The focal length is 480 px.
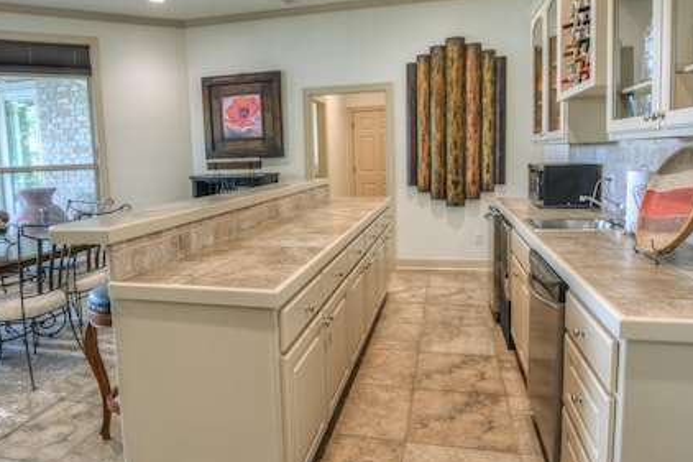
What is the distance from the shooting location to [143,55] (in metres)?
5.34

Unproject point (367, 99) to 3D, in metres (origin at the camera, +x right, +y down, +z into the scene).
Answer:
(0.32, -2.09, 7.43)

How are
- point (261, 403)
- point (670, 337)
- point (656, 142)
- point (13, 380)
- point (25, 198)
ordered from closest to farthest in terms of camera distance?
point (670, 337), point (261, 403), point (656, 142), point (13, 380), point (25, 198)

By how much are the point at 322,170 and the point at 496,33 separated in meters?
2.37

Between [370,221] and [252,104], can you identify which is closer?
[370,221]

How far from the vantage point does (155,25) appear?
17.6ft

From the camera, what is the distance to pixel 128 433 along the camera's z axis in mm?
1748

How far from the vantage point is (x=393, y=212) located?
5221 millimetres

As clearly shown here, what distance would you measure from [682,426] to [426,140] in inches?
157

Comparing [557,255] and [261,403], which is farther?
[557,255]

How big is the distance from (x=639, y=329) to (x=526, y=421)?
1340 mm

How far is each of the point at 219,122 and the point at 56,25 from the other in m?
1.93

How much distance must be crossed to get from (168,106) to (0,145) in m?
1.76

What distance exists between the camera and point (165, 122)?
18.3 feet

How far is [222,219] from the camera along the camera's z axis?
240 cm

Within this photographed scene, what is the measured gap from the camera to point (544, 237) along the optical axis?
2.34 m

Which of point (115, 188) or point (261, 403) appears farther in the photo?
point (115, 188)

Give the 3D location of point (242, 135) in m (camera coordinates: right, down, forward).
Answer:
(-1.25, -1.14, 5.55)

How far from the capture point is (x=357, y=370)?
9.69 feet

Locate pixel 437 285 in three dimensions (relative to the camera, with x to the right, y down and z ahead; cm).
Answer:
(88, 52, 472)

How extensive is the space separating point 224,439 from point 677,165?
198 centimetres

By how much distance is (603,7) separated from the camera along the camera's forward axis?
7.36 ft

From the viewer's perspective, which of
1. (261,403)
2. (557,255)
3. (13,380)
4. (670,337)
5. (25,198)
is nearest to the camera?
(670,337)
